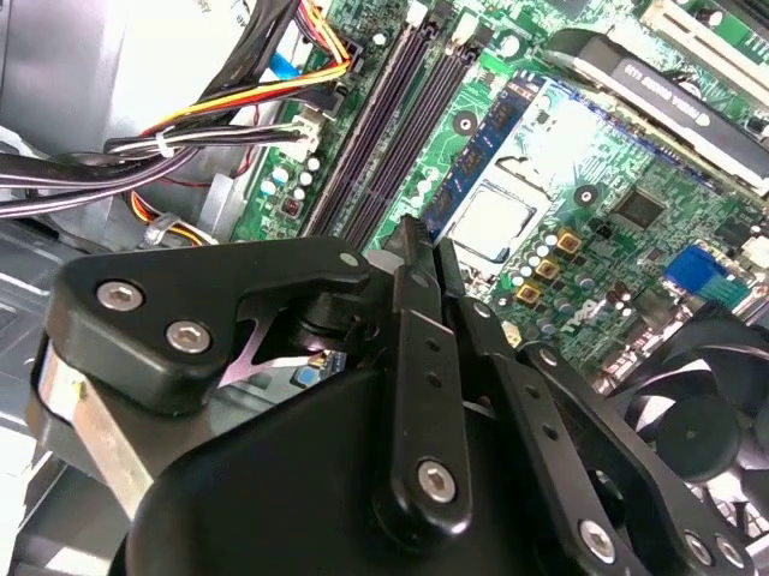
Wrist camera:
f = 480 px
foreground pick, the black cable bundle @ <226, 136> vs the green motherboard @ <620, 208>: black cable bundle
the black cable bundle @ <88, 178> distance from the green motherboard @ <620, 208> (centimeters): 25
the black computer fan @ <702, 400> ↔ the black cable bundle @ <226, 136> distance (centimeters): 23
